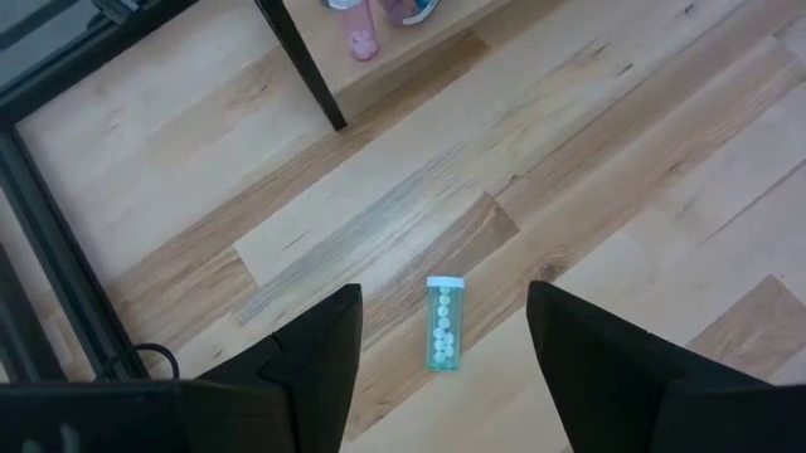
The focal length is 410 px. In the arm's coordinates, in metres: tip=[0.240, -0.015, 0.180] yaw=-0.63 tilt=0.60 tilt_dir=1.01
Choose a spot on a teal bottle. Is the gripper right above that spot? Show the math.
Teal bottle: pixel (442, 330)
Where the gripper would land: (435, 323)
Offset right in the image ≈ 0.005 m
Offset up in the image ≈ -0.005 m
Image right, in the arm's axes = (cos(yaw), sin(yaw)) = (cos(-0.63), sin(-0.63)) = (0.808, -0.589)
Image up, in the arm's axes = (-sin(yaw), cos(yaw)) = (0.589, 0.808)
Move = offset right * image right + offset up * image up = 0.005 * (0.808, -0.589) + (-0.005) * (0.589, 0.808) = (0.001, -0.007) m
New position = tip + move = (0.240, -0.015) + (0.001, -0.007) = (0.241, -0.022) m
Distance to move = sqrt(0.001^2 + (-0.007)^2) = 0.007 m
Lined up (within 0.02 m)? 0.007 < 0.02, so yes
